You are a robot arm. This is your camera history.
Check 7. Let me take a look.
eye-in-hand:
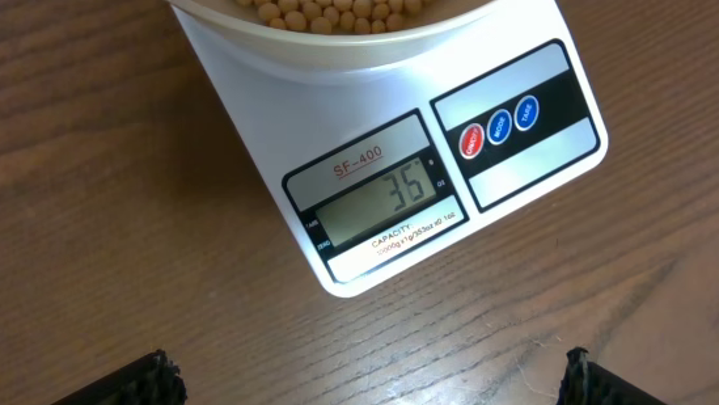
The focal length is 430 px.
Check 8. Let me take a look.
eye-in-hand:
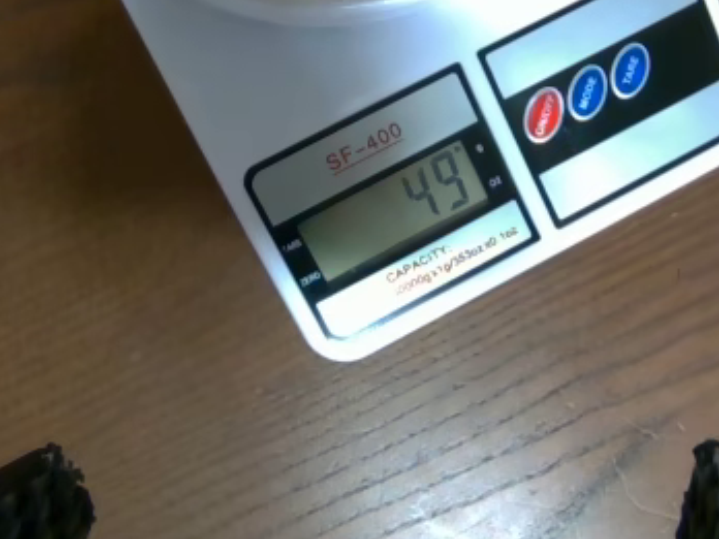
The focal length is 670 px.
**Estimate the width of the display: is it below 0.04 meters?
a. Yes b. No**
a

